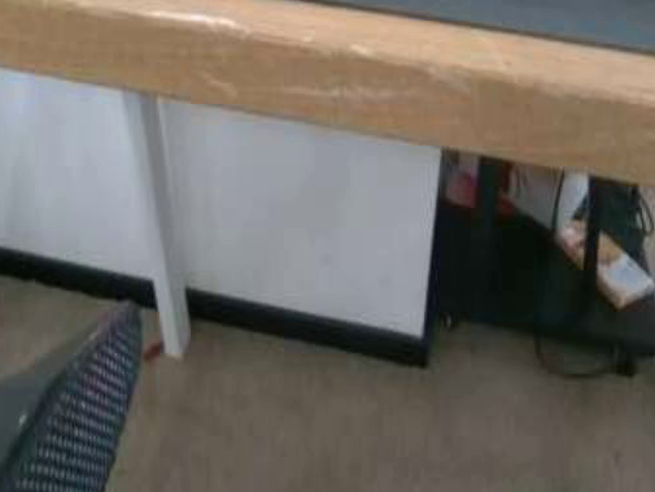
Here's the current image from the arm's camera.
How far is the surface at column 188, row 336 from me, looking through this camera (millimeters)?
1135
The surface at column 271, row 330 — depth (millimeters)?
1145
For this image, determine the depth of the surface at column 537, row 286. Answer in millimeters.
1174
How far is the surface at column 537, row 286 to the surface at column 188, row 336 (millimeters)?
644
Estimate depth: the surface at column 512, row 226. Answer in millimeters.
1270
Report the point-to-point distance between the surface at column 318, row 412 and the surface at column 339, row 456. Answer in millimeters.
73
